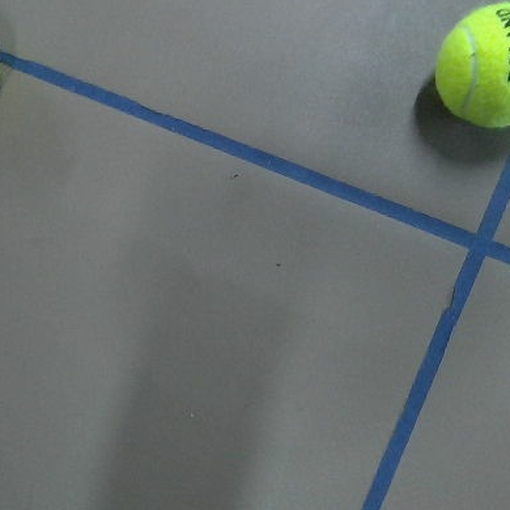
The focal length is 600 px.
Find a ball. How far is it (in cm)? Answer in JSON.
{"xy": [500, 69], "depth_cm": 32.1}
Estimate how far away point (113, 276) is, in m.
0.406
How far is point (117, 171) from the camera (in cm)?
41.3
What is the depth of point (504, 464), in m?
0.360
